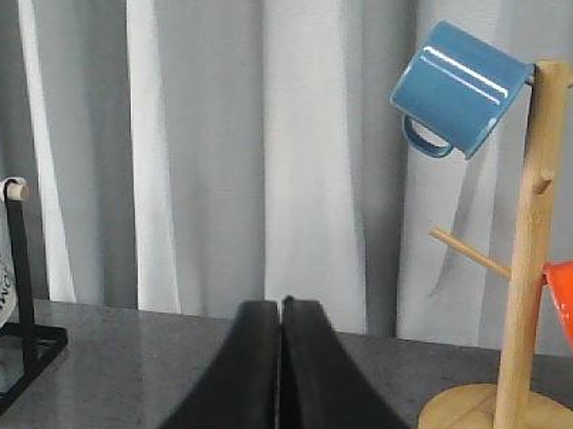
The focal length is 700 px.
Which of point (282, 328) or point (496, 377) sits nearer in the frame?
point (282, 328)

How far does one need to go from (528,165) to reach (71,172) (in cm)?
45.0

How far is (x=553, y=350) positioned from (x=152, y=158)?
421mm

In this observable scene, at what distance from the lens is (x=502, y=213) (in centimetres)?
62.3

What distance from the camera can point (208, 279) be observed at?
74.1 centimetres

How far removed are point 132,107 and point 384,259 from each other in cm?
28.7

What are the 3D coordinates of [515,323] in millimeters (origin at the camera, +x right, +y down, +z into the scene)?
(161, 76, 503)

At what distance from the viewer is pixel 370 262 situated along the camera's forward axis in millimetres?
698

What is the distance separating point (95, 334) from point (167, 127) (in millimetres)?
217

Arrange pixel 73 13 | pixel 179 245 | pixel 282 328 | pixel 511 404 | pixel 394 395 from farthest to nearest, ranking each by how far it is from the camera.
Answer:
pixel 179 245 > pixel 73 13 > pixel 394 395 > pixel 511 404 > pixel 282 328

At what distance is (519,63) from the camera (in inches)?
17.46

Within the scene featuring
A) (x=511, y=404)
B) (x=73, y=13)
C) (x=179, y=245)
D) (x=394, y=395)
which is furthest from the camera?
(x=179, y=245)

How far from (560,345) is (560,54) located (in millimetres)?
271

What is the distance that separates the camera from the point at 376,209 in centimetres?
68.5

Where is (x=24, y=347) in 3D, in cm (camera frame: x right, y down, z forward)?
(-22.8, 11.5, 61.6)

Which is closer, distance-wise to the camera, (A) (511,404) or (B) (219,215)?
(A) (511,404)

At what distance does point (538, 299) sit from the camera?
0.496 metres

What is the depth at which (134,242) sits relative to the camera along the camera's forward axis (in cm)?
75.7

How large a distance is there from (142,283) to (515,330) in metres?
0.396

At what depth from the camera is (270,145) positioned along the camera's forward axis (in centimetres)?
66.7

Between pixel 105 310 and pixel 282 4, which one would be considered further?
pixel 105 310

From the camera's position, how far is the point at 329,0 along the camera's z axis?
1.955 ft

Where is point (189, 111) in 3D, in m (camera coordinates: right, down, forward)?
(-0.093, -0.099, 0.664)
